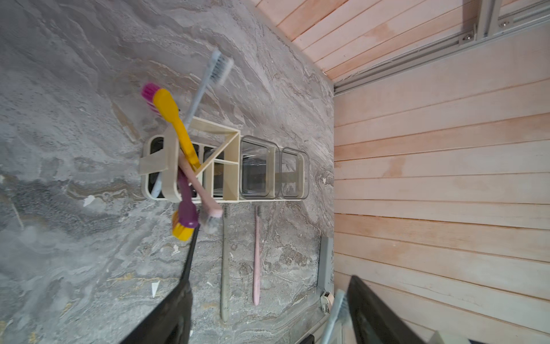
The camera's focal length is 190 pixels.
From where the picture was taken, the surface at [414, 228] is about 22.2 inches away.
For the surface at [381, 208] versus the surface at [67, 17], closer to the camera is the surface at [67, 17].
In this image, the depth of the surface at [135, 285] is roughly 9.5 inches.
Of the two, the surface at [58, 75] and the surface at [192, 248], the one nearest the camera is the surface at [58, 75].
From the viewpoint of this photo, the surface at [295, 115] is 19.9 inches away.
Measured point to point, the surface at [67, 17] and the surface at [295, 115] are 16.2 inches apart.
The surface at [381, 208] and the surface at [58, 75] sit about 29.3 inches from each other.
